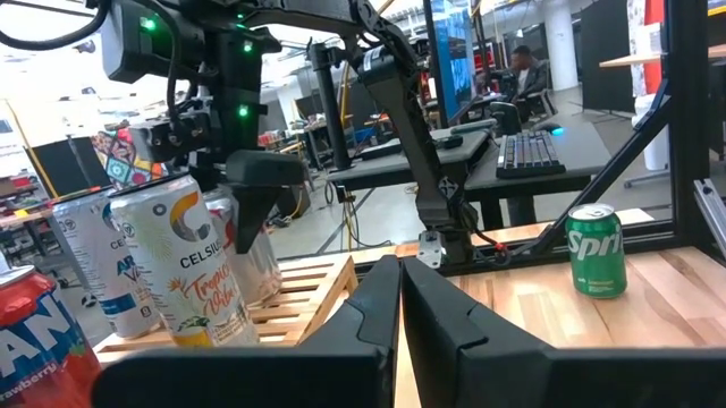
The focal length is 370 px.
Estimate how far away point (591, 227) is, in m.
0.48
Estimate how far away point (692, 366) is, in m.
0.04
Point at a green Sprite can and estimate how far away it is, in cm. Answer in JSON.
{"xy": [597, 249], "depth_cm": 48.1}
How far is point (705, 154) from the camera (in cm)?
53.1
